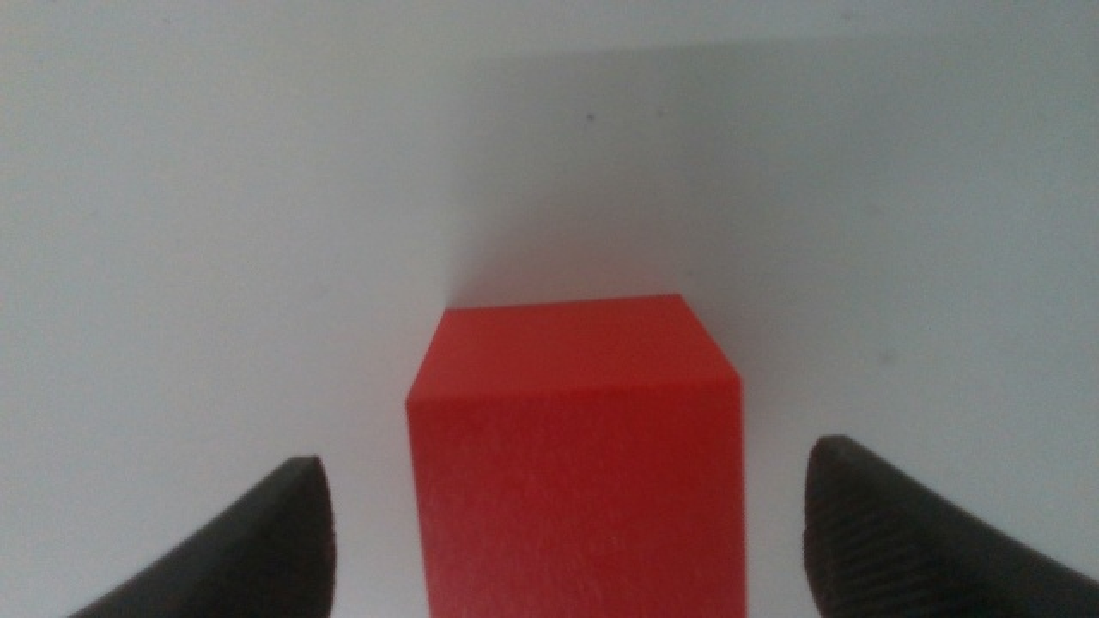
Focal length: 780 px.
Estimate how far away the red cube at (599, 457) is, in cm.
11.1
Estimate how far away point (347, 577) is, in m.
0.178
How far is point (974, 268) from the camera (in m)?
0.162
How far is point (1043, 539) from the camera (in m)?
0.174
